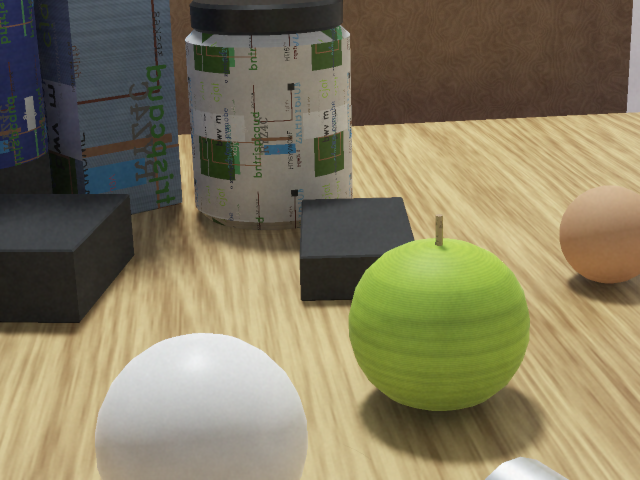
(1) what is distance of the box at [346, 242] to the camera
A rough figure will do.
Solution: 0.49 m
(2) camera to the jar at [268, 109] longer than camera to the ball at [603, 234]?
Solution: yes
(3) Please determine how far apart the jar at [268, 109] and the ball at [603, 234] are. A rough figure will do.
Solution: 0.18 m
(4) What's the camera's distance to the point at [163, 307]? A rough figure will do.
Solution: 0.47 m
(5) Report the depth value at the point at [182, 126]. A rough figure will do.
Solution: 0.92 m
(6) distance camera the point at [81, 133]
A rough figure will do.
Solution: 0.58 m
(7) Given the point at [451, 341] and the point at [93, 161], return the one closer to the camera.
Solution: the point at [451, 341]
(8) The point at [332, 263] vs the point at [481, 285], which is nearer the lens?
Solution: the point at [481, 285]
